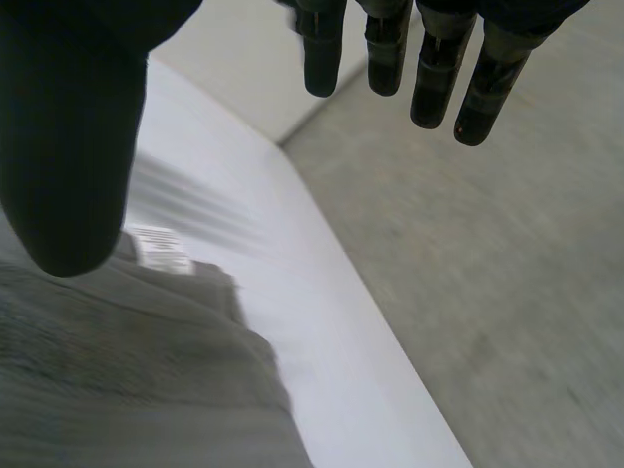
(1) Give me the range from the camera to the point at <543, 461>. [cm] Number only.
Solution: 52.0
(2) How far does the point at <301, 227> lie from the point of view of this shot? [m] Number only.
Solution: 0.651
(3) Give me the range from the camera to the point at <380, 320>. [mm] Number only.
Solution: 658
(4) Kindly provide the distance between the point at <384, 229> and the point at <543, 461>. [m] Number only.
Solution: 0.413
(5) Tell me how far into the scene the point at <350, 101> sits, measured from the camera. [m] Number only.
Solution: 0.860
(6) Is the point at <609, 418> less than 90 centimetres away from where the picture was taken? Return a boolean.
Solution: True
